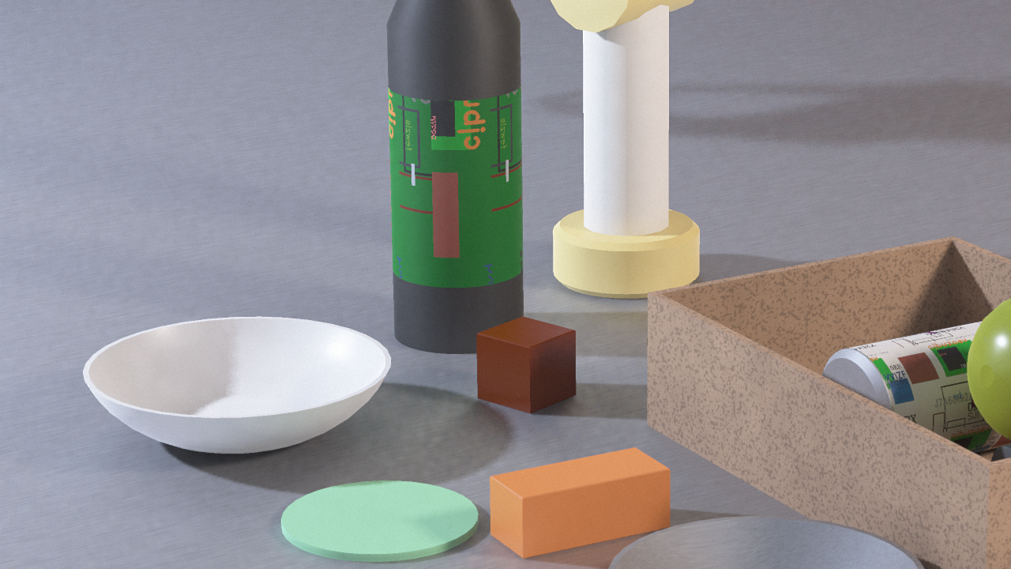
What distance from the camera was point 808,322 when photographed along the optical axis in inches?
68.95

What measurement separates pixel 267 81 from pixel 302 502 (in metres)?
0.893

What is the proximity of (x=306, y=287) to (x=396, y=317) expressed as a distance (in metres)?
0.119

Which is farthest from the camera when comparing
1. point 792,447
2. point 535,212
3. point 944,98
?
point 944,98

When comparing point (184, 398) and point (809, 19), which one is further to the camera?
point (809, 19)

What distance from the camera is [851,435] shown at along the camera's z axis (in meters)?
1.547

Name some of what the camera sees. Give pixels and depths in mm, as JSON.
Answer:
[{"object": "coaster", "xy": [379, 521], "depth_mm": 1586}]

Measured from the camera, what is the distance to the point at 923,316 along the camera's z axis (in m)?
1.789

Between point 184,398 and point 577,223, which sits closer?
point 184,398

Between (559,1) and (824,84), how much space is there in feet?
1.843

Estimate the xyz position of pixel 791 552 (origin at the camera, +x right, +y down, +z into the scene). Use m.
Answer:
(0.136, 0.127, 1.520)

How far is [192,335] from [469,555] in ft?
0.971

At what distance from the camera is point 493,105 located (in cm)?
180.2

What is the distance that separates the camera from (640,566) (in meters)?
1.493

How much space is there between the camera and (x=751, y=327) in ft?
5.687

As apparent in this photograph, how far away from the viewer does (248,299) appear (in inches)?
76.41

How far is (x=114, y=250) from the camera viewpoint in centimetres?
204.1

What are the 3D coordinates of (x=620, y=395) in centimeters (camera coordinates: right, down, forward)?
(6.4, 6.1, 176.9)
